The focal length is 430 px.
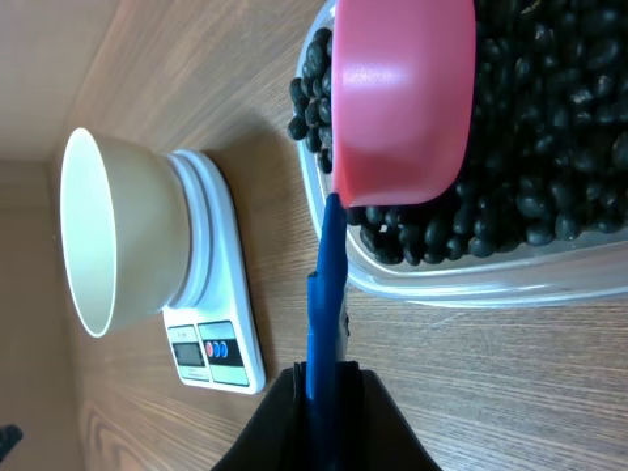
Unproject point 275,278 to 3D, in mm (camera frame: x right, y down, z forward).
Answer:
(-29, 32, 327)

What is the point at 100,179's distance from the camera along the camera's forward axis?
39.4 centimetres

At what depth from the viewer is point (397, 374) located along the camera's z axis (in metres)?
0.242

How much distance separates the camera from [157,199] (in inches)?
12.28

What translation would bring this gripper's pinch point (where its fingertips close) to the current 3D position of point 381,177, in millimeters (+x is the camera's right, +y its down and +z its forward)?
(16, -51, 25)

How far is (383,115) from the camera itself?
0.366ft

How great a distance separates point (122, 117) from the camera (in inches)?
22.38

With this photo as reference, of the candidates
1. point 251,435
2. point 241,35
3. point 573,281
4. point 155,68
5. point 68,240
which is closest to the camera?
point 251,435

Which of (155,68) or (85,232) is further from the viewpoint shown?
(155,68)

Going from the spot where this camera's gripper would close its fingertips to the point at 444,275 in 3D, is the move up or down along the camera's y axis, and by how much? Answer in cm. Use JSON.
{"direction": "up", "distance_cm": 2.2}

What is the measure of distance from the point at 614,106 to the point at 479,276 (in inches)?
2.63

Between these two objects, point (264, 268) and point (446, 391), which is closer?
point (446, 391)

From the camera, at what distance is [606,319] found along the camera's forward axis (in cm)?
15.8

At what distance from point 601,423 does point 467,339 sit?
0.203ft

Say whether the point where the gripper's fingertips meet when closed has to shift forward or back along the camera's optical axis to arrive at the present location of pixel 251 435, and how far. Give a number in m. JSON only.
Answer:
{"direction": "back", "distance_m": 0.030}

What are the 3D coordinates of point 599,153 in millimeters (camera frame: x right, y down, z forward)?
(88, -25, 126)

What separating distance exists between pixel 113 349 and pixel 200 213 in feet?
1.552

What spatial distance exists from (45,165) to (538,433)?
3.766ft

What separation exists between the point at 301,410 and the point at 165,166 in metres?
0.297

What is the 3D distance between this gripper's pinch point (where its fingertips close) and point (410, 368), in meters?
0.153

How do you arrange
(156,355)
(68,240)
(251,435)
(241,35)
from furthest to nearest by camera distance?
(156,355) > (68,240) > (241,35) > (251,435)

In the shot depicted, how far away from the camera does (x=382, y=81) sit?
0.109 metres

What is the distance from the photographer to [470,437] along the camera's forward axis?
0.208 meters

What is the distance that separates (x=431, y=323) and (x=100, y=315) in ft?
0.964

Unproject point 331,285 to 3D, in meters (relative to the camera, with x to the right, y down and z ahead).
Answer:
(0.004, 0.010, 0.083)

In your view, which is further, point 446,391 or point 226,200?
point 226,200

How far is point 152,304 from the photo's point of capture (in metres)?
0.330
